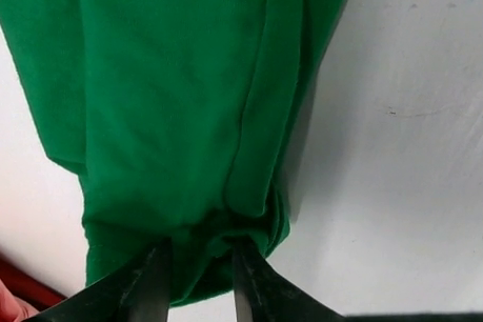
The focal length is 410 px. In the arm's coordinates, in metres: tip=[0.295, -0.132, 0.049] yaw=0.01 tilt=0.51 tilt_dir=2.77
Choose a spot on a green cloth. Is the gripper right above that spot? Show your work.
Green cloth: at (166, 53)
Going straight down, the gripper lands at: (202, 235)
Gap right in the image ≈ -0.012 m
Gap up in the image ≈ 0.064 m
Image right, in the arm's axes = (cos(yaw), sin(yaw)) = (cos(0.01), sin(0.01)) = (1.000, 0.010)
Image up, in the arm's axes = (-sin(yaw), cos(yaw)) = (-0.010, 1.000)
Move = gap right × image right + gap up × image up = -0.012 × (1.000, 0.010) + 0.064 × (-0.010, 1.000) = (-0.013, 0.064) m
Target = tip + move = (0.295, -0.132) + (-0.013, 0.064) = (0.282, -0.068) m
Length of the move = √((-0.013)² + 0.064²) = 0.065 m
Lined up (within 0.02 m)? 0.065 ≥ 0.02, so no
